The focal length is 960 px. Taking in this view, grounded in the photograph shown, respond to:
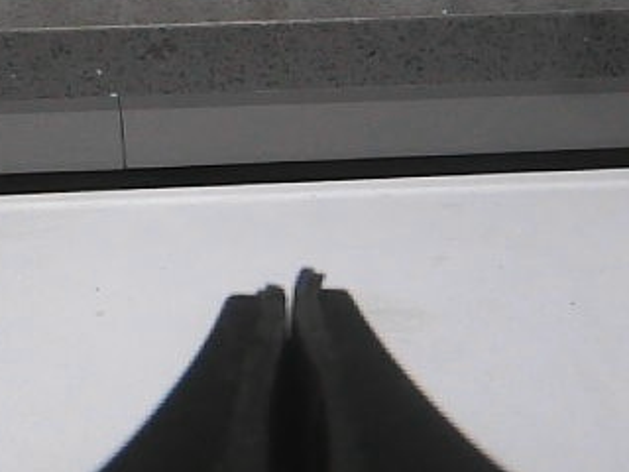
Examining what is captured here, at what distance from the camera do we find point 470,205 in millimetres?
514

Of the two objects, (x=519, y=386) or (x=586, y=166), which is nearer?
(x=519, y=386)

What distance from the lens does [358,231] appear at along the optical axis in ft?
1.623

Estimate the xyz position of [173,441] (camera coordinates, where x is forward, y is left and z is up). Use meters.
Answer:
(0.086, 0.012, -0.018)

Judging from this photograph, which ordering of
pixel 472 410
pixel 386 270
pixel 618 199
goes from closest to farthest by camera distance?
pixel 472 410 < pixel 386 270 < pixel 618 199

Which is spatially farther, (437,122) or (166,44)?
(437,122)

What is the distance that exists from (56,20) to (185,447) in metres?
0.442

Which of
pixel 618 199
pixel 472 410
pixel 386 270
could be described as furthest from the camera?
pixel 618 199

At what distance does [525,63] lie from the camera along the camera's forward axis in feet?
1.649

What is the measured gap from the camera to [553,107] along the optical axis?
531mm

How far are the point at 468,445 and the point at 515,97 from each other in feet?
1.505

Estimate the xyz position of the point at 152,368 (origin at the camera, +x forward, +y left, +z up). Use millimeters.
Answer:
(403, 67, -54)

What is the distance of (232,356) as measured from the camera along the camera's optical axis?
0.107 m

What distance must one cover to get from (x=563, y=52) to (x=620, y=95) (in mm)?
50

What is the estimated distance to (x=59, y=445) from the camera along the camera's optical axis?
0.366 m

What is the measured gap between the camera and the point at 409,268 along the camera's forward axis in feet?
1.524

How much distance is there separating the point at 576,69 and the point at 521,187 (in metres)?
0.070

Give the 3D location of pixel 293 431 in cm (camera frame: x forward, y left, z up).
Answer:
(11.3, 0.2, -2.2)

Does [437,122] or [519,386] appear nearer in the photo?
[519,386]

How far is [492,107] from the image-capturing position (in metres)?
0.528

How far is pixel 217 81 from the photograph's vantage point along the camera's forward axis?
499 mm

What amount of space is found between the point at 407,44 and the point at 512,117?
7.9cm
